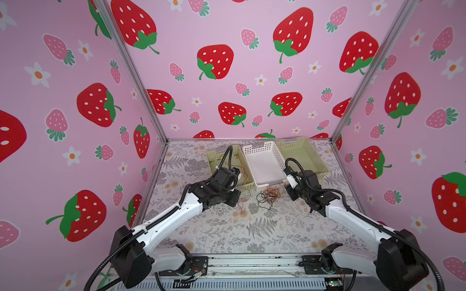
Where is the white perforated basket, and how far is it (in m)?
(267, 168), 1.140 m
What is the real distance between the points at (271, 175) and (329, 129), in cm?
52.3
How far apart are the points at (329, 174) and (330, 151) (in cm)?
20.0
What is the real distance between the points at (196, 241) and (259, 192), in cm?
39.7
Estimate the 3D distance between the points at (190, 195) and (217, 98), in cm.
68.1
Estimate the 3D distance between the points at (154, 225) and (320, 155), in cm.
103.9
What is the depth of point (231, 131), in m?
1.213
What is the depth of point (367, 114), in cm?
95.1
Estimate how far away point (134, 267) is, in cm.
39.1
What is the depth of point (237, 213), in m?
0.907
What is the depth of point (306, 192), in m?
0.689
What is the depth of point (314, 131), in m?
1.230
